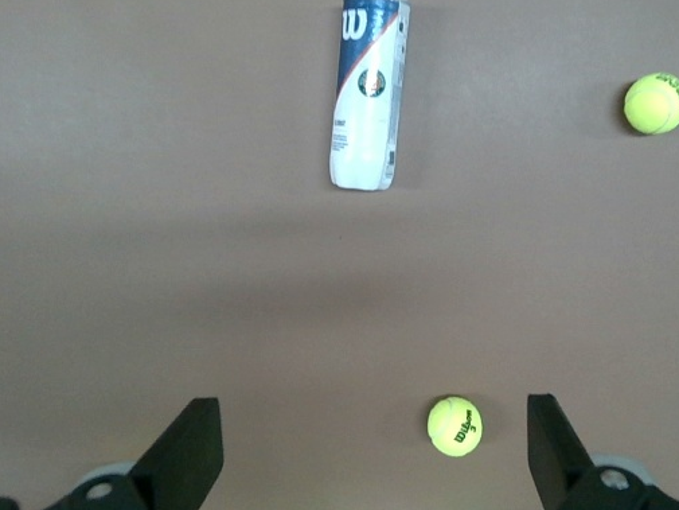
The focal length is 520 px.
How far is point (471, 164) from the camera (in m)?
0.634
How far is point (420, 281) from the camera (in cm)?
65.7
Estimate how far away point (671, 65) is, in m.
0.609
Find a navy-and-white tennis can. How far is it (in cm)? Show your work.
Position in the image: (374, 30)
Opposite edges: (338, 87), (401, 92)
Size in the image = sqrt((401 - 338)^2 + (92 - 87)^2) = 63 px
True size ≈ 6.9 cm
Distance from the camera = focal length * true size / size in the image = 520 * 6.9 / 63 = 57.0 cm
